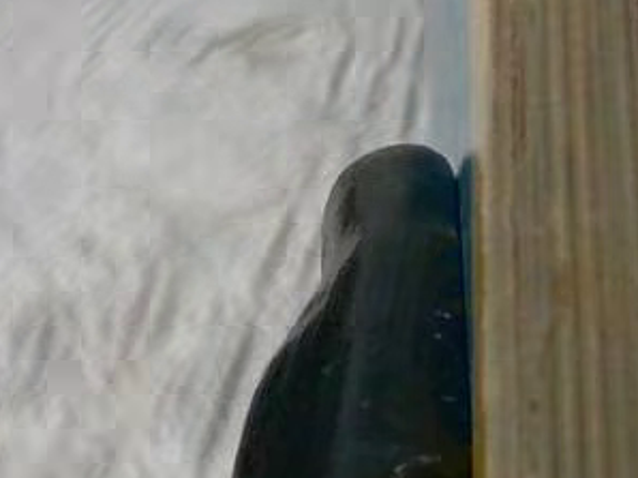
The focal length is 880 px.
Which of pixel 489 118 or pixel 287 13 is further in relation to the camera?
pixel 287 13

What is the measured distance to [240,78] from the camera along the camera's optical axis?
2.744 ft

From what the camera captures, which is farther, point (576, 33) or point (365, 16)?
point (365, 16)

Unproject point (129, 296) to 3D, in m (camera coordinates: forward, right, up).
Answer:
(0.622, -0.127, -0.038)

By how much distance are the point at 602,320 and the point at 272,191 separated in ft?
2.09

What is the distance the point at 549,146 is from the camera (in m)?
0.06

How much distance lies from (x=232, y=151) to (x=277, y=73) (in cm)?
12.8

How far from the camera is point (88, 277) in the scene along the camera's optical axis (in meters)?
0.64

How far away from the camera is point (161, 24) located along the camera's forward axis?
3.075 ft

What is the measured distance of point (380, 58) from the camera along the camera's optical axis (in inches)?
33.23

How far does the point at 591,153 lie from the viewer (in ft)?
0.21

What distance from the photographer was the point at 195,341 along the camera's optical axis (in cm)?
58.3

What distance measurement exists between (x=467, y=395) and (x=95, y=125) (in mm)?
764

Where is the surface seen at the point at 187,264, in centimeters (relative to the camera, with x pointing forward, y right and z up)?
(64.1, -9.2, -1.7)

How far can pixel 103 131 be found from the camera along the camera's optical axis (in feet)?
2.57

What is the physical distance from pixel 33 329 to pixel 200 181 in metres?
0.18

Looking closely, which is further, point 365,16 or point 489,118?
point 365,16

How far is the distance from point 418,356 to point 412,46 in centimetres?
81.8

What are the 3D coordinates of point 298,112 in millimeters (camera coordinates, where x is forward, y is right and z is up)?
(782, -18, 113)

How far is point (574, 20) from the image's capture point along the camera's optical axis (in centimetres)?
6.5

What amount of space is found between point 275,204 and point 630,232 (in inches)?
24.53
